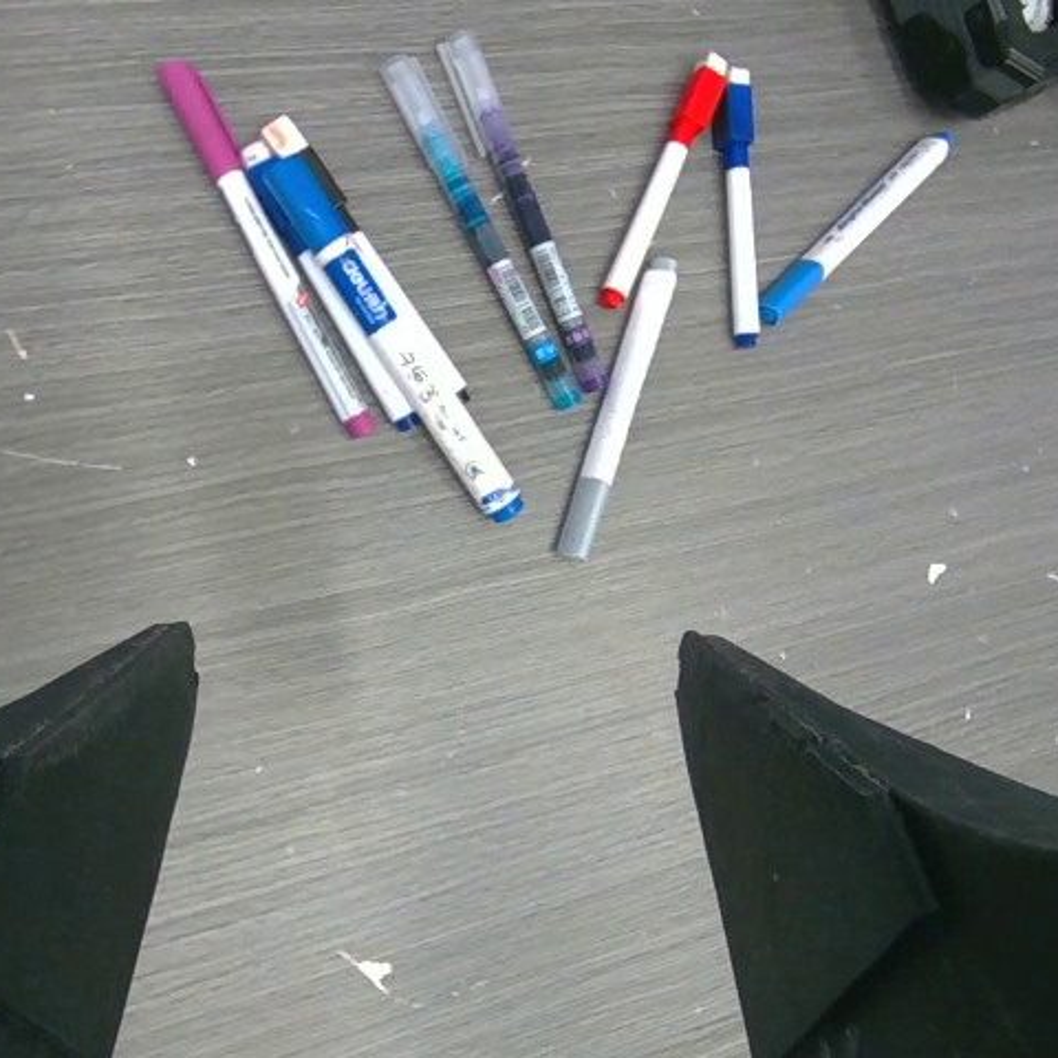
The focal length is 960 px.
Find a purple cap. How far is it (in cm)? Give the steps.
Pixel: (192, 104)
Edge pixels: (170, 60), (230, 171)
Size in the image = sqrt((230 - 170)**2 + (171 - 60)**2) = 126 px
True size ~ 4.2 cm
Depth = focal length * true size / size in the image = 960 * 4.2 / 126 = 32.0 cm
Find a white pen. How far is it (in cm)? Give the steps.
Pixel: (660, 276)
Edge pixels: (569, 558), (666, 258)
Size in the image = sqrt((666 - 569)**2 + (558 - 258)**2) = 315 px
True size ~ 12.2 cm
Depth = focal length * true size / size in the image = 960 * 12.2 / 315 = 37.2 cm
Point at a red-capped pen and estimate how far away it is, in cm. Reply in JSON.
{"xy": [699, 104], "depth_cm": 36.9}
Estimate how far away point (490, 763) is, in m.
0.348
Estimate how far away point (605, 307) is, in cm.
36.8
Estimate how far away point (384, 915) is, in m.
0.335
